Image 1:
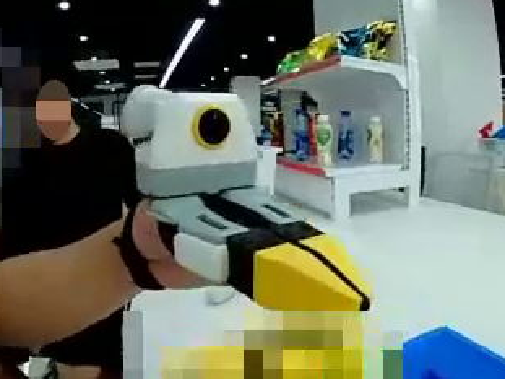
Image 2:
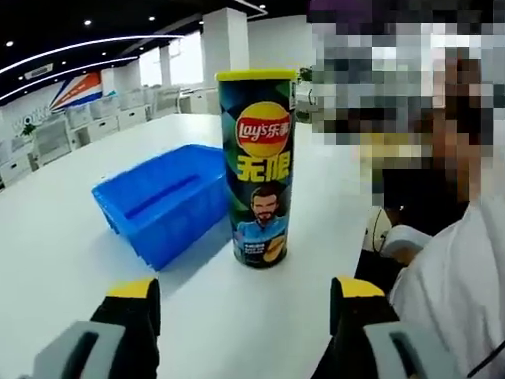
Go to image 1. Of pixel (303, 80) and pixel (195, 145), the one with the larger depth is pixel (303, 80).
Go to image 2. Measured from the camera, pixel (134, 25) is 314.8 cm away.
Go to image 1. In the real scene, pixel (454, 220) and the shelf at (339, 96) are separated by 73.5 cm, point to point.
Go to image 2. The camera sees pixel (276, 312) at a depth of 18.7 cm.
